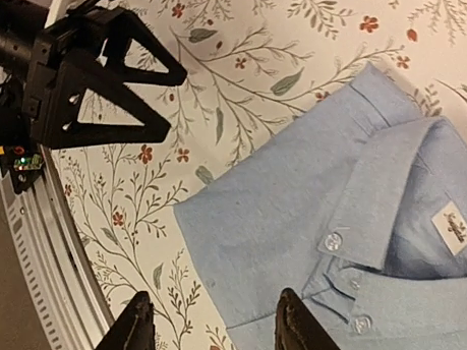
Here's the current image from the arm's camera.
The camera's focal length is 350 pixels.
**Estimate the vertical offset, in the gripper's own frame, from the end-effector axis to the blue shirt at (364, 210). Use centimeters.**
4.9 cm down.

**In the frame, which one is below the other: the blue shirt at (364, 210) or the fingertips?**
The fingertips.

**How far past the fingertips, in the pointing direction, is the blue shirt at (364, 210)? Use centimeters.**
Roughly 10.1 cm.

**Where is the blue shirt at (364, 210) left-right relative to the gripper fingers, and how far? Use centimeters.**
10.0 cm to the right.

